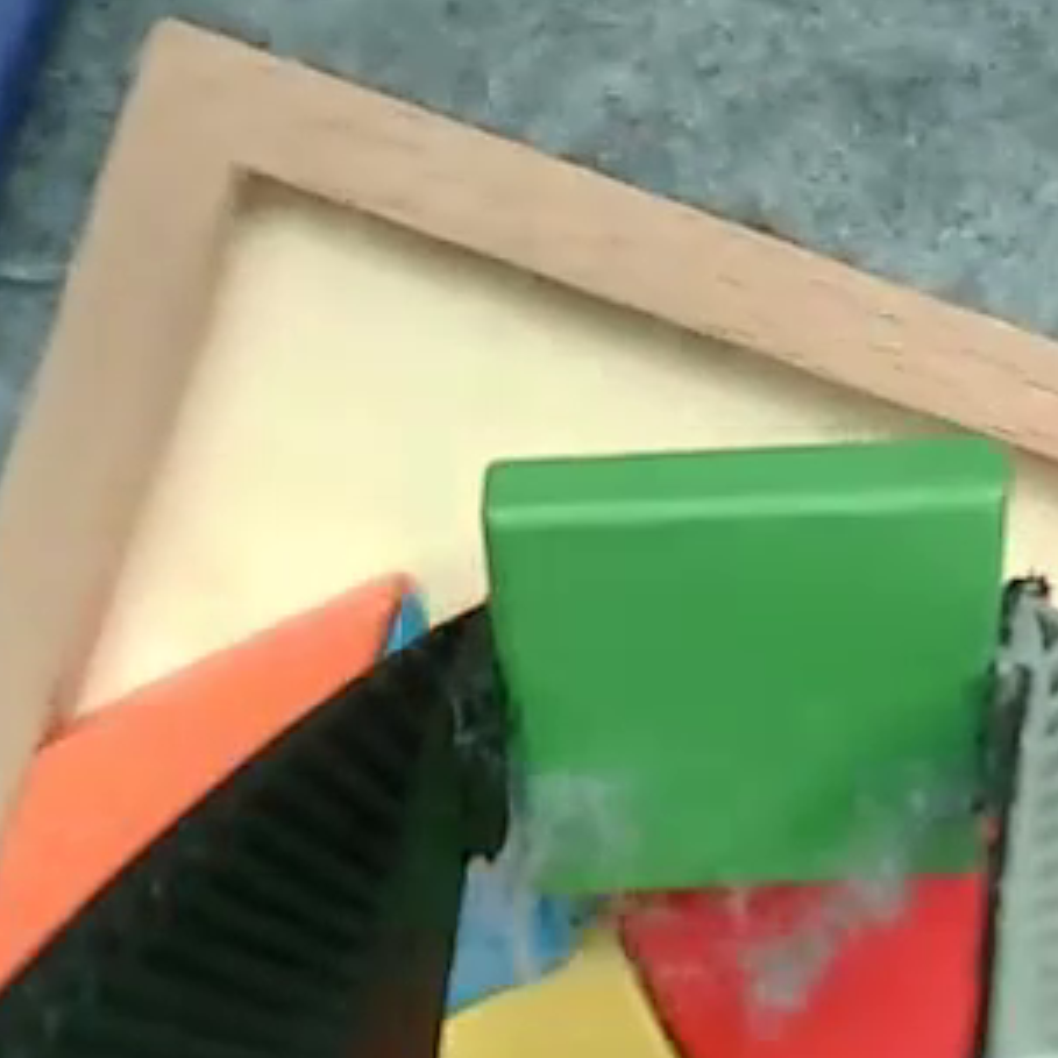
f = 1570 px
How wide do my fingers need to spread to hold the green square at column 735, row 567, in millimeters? I'd say 36 millimeters.
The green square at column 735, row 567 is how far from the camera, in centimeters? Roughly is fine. 11 centimeters or so.
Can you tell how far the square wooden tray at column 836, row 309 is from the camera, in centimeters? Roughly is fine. Around 13 centimeters.
